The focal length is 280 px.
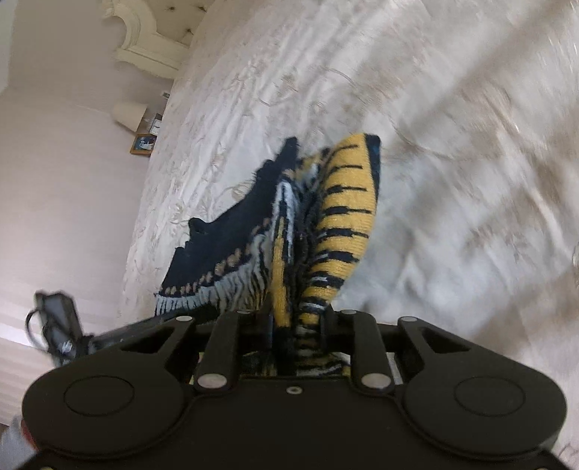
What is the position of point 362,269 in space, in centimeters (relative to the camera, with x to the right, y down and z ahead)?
(4.6, 2.2, 17.1)

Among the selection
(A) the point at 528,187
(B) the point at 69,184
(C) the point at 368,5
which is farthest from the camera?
(B) the point at 69,184

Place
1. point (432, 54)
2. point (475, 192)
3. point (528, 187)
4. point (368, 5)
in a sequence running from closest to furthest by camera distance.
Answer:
point (528, 187)
point (475, 192)
point (432, 54)
point (368, 5)

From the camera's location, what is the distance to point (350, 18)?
234 mm

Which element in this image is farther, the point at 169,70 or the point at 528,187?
the point at 169,70

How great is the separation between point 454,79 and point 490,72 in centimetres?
2.6

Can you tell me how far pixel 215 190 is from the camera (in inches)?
15.27

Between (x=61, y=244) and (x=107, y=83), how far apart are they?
1.056 metres

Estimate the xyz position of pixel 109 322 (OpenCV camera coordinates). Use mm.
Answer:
(-993, 478, 1242)

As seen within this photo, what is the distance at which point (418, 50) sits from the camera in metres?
0.158

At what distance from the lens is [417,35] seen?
15.9 cm

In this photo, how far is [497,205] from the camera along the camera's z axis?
107 mm

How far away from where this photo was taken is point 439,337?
73 millimetres

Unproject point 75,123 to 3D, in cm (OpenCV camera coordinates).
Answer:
(-146.3, -75.8, 136.1)

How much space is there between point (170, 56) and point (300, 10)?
1288 millimetres

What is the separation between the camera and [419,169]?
0.487ft

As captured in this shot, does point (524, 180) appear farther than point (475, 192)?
No

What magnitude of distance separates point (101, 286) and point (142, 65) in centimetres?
129.4

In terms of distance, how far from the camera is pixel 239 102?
0.418m

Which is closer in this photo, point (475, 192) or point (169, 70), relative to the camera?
point (475, 192)

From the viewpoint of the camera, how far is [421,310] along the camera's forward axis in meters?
0.132

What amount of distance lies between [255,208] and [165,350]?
7.67 inches

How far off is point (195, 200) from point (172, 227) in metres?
0.119
